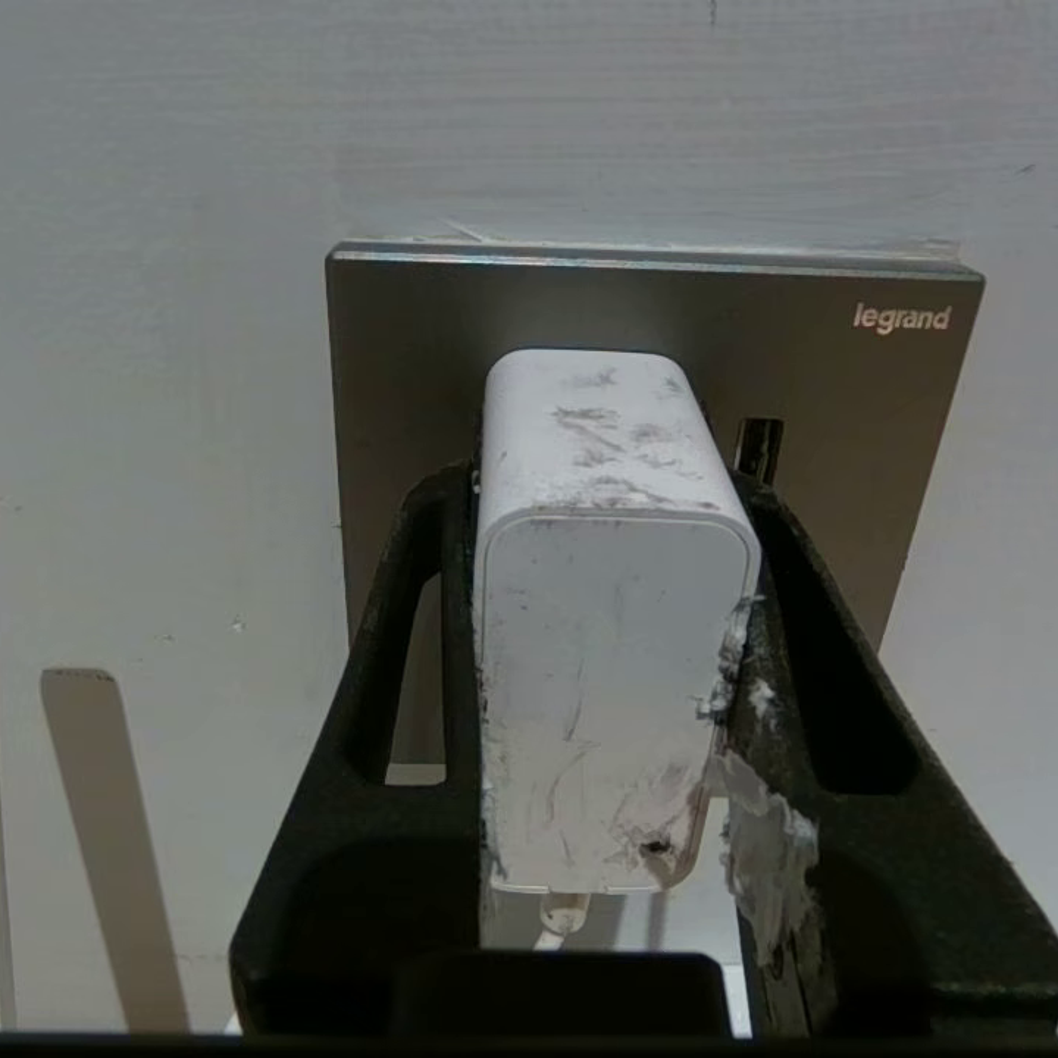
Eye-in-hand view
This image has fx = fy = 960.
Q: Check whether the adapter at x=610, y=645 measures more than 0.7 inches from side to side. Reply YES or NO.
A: YES.
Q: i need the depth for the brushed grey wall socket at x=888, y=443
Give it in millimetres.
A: Somewhere near 136 millimetres.
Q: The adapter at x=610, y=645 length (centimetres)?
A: 7.0 centimetres or so.
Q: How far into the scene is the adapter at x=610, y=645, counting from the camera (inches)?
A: About 4.0 inches.
